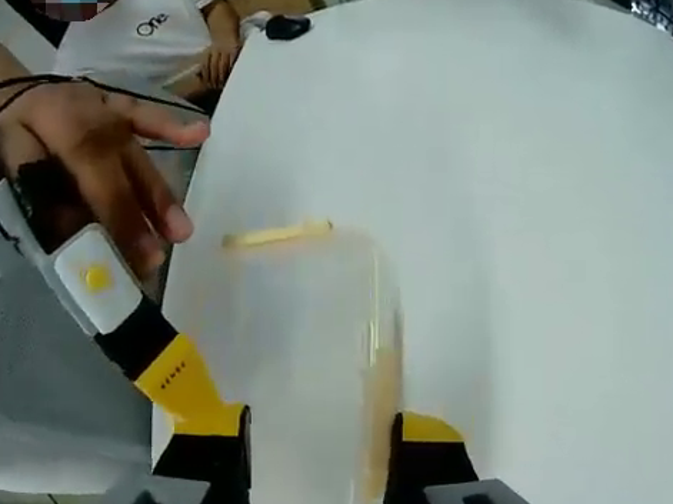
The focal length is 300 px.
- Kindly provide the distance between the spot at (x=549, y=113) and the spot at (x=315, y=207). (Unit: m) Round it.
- 0.24 meters
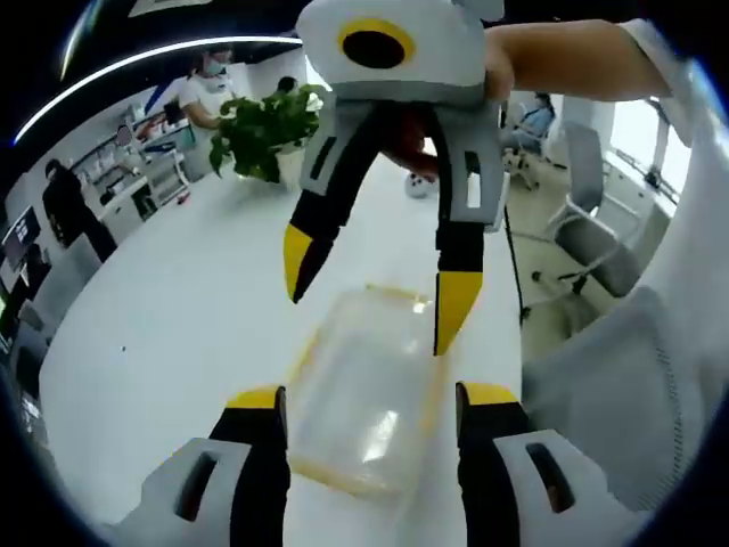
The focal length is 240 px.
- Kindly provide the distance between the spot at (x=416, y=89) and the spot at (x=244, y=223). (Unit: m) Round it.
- 0.51 meters
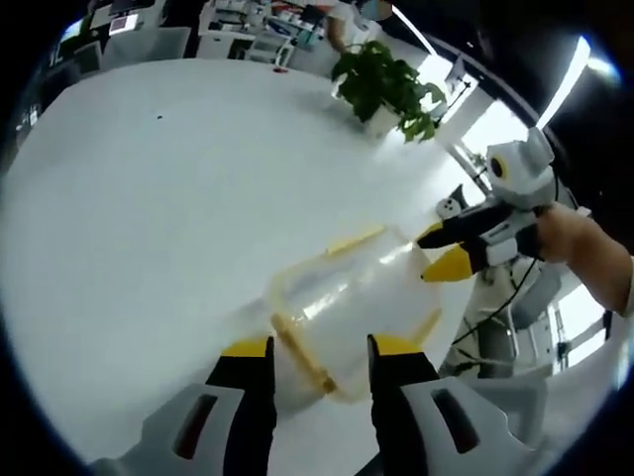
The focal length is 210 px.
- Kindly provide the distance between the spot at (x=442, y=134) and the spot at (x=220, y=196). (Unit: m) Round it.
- 5.49 meters
